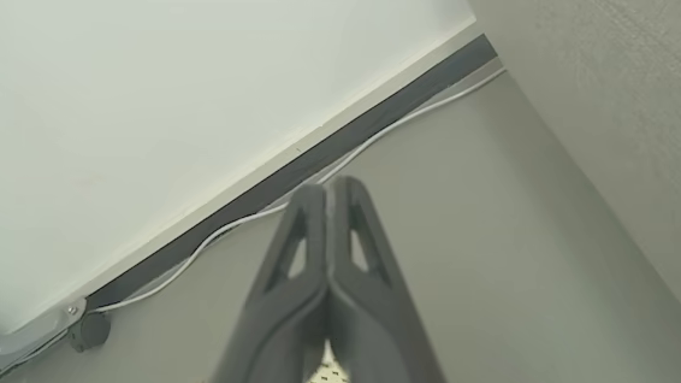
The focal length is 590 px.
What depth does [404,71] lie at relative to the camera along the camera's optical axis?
2.684ft

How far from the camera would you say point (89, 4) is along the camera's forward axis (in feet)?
2.211

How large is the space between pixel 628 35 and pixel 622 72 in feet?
0.056

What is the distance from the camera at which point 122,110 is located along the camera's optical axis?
78.2cm

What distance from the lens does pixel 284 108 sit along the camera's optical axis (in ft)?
2.734

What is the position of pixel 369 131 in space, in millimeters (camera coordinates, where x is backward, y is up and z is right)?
(-875, 88, 40)

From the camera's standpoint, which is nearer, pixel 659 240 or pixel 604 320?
pixel 659 240

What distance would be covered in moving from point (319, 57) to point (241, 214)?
0.957 ft

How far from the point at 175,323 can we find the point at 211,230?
14.9cm

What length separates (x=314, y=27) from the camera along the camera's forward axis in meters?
0.753

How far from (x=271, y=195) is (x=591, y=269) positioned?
1.593 feet

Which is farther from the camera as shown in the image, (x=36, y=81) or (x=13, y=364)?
(x=13, y=364)

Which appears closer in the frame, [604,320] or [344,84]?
[604,320]

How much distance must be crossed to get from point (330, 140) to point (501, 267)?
33.9 centimetres

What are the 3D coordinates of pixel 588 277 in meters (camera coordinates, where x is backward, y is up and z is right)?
(-0.575, -0.080, 0.232)

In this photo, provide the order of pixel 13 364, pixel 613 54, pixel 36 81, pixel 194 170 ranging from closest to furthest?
pixel 613 54
pixel 36 81
pixel 194 170
pixel 13 364

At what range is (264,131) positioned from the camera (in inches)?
33.62

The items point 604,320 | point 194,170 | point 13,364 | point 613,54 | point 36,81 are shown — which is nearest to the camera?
point 613,54

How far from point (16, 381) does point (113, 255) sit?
31.8 cm

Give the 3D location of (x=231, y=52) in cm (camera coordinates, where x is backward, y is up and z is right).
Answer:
(-75.4, 18.0, -14.4)

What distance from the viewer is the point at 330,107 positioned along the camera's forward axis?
0.846 m

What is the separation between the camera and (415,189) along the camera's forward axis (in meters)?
0.773

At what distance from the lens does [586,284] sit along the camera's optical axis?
0.574 meters
